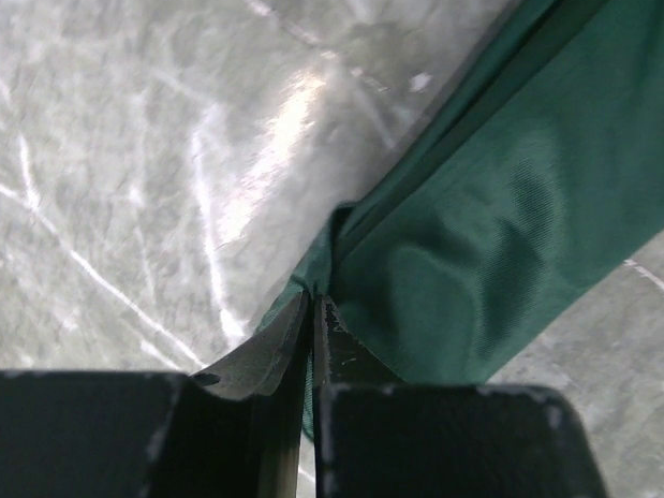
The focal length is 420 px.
Question: Looking at this photo, is the spot at pixel (294, 319) or the spot at pixel (328, 274) farther from where the picture was taken?
Answer: The spot at pixel (328, 274) sits farther back.

Question: Check whether the distance from the camera to the spot at pixel (266, 346) exceeds 5 cm. (Y/N)
Answer: Y

Question: Can you measure the spot at pixel (294, 319) to the spot at pixel (173, 130)?
Answer: approx 8.5 cm

Question: I need to know: is the spot at pixel (173, 130) over 30 cm from the camera? (Y/N)
Answer: N

Question: Give the range difference of the spot at pixel (324, 199) relative to the spot at pixel (294, 348).
Answer: About 5.9 cm.

Question: Give an estimate of the distance between the spot at pixel (294, 348) and the spot at pixel (115, 46).
Answer: Around 11.9 cm, point to point.

Question: The spot at pixel (115, 46) closer than 7 cm to the lens? (Y/N)
Answer: N

